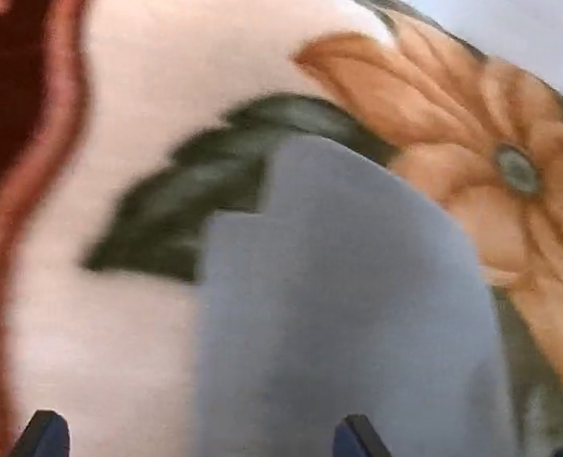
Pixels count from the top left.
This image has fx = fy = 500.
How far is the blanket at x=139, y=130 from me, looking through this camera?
About 11.3in.
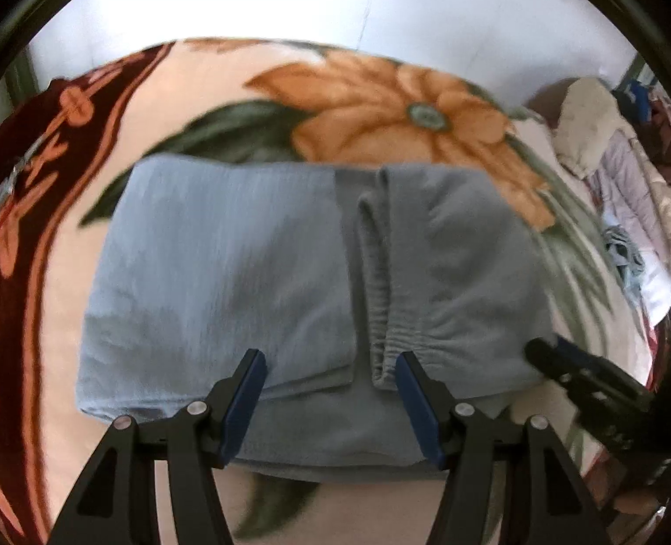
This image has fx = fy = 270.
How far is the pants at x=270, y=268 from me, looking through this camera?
About 6.0in.
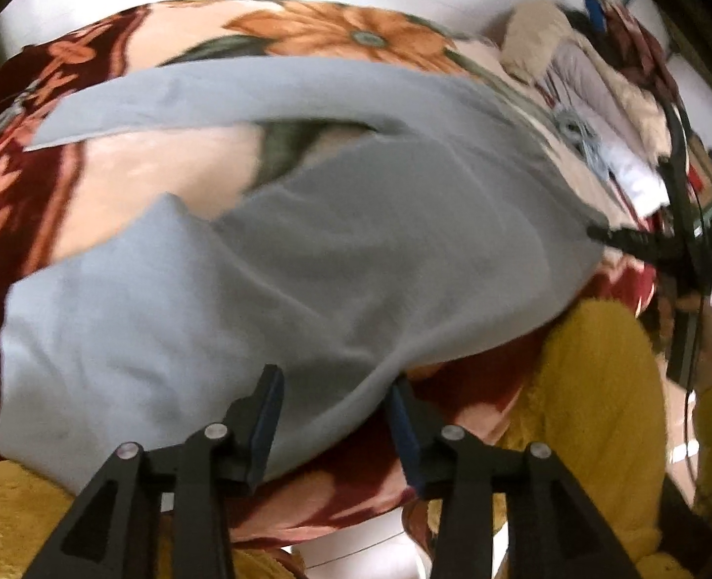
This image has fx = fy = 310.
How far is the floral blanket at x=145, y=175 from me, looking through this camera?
About 6.7in.
